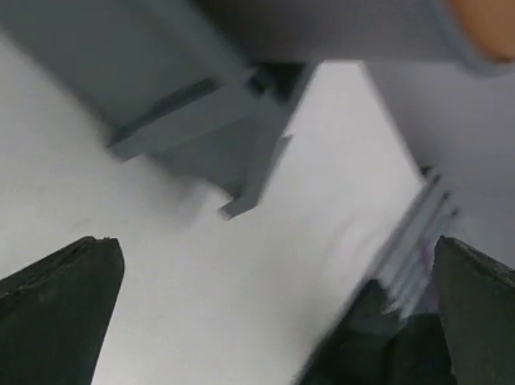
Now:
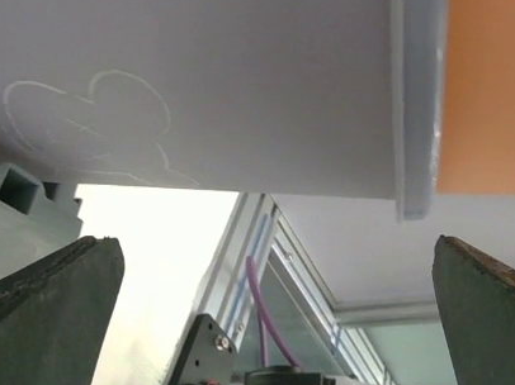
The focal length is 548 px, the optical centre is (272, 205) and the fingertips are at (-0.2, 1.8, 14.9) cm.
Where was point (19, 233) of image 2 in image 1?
[250, 119]
